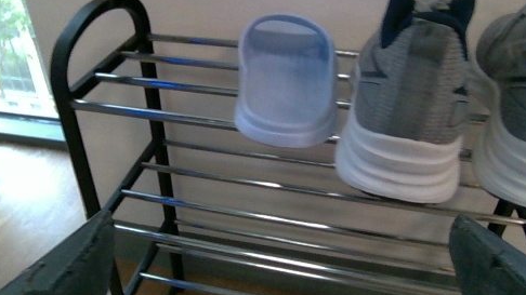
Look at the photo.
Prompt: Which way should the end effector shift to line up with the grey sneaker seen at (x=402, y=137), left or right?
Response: Right

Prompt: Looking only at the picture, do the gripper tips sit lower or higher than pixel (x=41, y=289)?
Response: Higher

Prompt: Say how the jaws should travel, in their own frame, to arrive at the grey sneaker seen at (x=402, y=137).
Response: Right 0.083m, down 0.062m and forward 0.142m

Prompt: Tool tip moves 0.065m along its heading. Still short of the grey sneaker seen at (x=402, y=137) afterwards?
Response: Yep

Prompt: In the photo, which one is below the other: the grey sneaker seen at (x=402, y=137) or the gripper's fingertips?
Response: The gripper's fingertips

